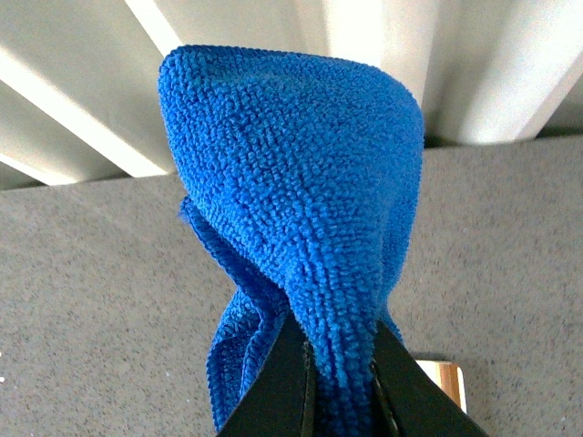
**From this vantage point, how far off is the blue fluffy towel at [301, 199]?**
I'd say 0.08 meters.

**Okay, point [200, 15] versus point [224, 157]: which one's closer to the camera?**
Point [224, 157] is closer to the camera.

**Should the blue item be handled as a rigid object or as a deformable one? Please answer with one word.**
Deformable

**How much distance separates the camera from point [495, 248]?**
Around 0.36 meters.

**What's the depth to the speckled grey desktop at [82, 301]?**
It's roughly 0.43 meters from the lens.

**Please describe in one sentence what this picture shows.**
A bunched blue cloth is seen above a speckled grey surface, with dark gripper fingers at the bottom edge and a pale, shaded background at the top.

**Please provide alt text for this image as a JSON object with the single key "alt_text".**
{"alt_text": "A blue cloth at a dark gripper, above a speckled grey surface."}

